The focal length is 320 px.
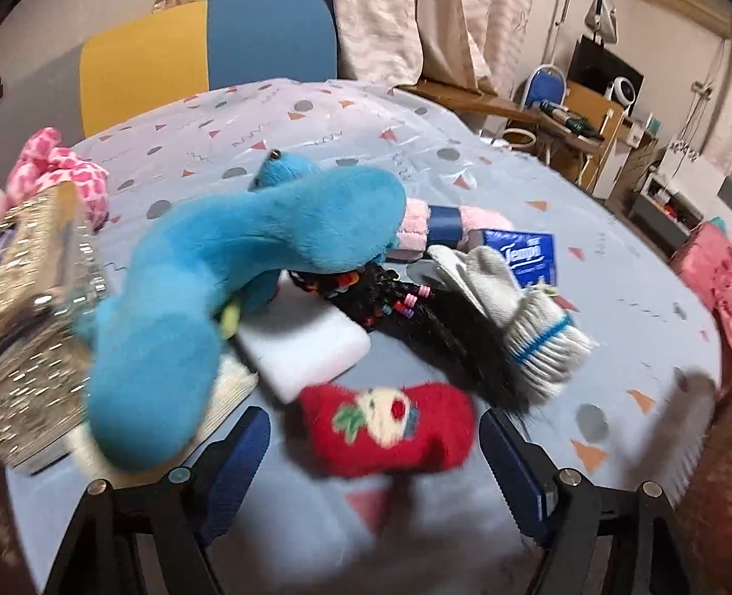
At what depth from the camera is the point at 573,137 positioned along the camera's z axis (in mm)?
1129

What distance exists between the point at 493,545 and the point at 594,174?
2068mm

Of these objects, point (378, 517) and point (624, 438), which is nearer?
point (378, 517)

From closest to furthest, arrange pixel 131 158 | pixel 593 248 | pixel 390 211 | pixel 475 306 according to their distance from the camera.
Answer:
pixel 390 211 < pixel 475 306 < pixel 593 248 < pixel 131 158

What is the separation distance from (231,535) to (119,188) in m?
0.461

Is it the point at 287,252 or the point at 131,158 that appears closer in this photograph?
the point at 287,252

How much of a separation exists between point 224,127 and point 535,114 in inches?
41.33

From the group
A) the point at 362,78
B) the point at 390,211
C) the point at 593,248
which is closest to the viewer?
the point at 390,211

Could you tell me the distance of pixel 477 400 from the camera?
6.71 inches

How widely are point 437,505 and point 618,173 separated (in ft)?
7.669

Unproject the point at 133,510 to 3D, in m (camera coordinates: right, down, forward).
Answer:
(-0.061, 0.053, 0.051)

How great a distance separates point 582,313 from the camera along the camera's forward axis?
0.232 meters

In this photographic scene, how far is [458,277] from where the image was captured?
0.177 metres

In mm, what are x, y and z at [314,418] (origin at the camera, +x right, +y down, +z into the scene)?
(-20, 48, 118)

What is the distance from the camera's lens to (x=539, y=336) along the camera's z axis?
15.1 centimetres

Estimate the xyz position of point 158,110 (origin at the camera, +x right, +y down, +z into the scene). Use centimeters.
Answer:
(-47.8, -44.4, 52.2)

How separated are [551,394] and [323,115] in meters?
0.467

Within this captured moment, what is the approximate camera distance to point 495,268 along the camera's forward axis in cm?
17.2

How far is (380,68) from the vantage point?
2.618ft

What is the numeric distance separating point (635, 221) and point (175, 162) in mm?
2636

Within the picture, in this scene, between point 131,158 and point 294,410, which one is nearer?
point 294,410

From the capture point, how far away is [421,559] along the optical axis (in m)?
0.107

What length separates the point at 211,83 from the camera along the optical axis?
2.043 ft
